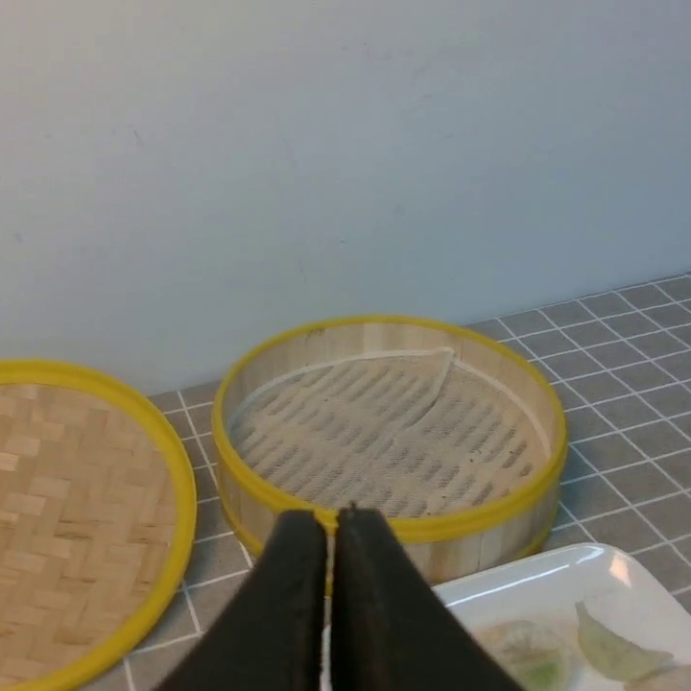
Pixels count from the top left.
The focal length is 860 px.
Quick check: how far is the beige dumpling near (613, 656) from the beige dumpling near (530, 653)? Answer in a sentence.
I get 48mm.
